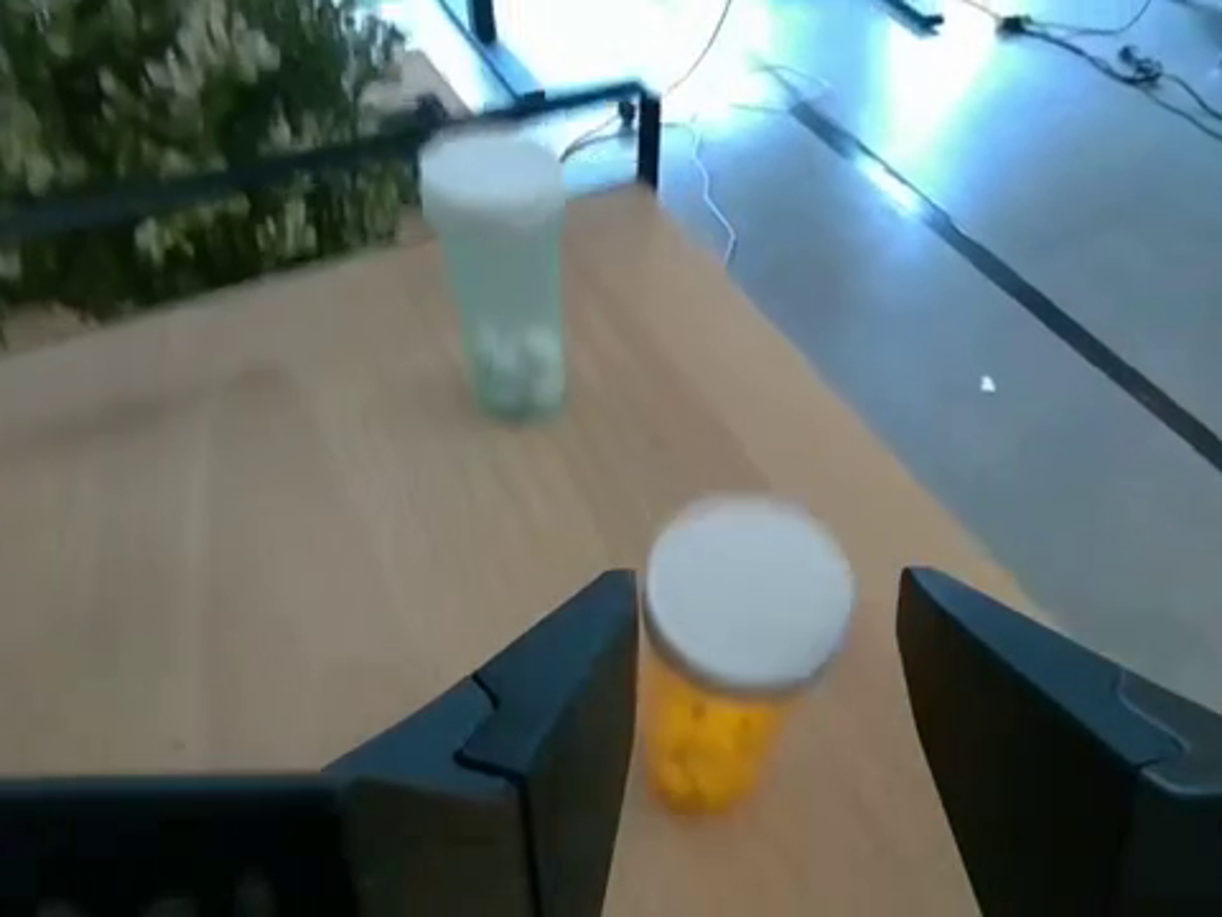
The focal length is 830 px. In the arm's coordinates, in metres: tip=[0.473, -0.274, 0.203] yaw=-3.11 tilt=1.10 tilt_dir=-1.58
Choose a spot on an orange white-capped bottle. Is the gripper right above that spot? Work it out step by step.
Orange white-capped bottle: at (729, 653)
Where the gripper would land: (784, 599)
Offset right in the picture ≈ -0.008 m
Offset up in the picture ≈ -0.011 m
Picture right, in the arm's axes = (cos(yaw), sin(yaw)) = (cos(-3.11), sin(-3.11)) = (-1.000, -0.032)
Picture up, in the arm's axes = (-sin(yaw), cos(yaw)) = (0.032, -1.000)
Move = offset right * picture right + offset up * picture up = -0.008 * (-1.000, -0.032) + (-0.011) * (0.032, -1.000) = (0.008, 0.011) m
New position = tip + move = (0.473, -0.274) + (0.008, 0.011) = (0.481, -0.263) m
Length of the move = sqrt(0.008^2 + 0.011^2) = 0.014 m
Lined up (within 0.02 m)? 0.014 < 0.02, so yes
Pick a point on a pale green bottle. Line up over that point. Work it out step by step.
Pale green bottle: at (500, 271)
Where the gripper would land: (784, 599)
Offset right in the picture ≈ -0.051 m
Offset up in the picture ≈ 0.080 m
Picture right, in the arm's axes = (cos(yaw), sin(yaw)) = (cos(-3.11), sin(-3.11)) = (-1.000, -0.032)
Picture up, in the arm's axes = (-sin(yaw), cos(yaw)) = (0.032, -1.000)
Move = offset right * picture right + offset up * picture up = -0.051 * (-1.000, -0.032) + 0.080 * (0.032, -1.000) = (0.054, -0.078) m
New position = tip + move = (0.473, -0.274) + (0.054, -0.078) = (0.527, -0.352) m
Length of the move = sqrt(0.054^2 + (-0.078)^2) = 0.095 m
Already lined up (within 0.02 m)? 0.095 >= 0.02, so no
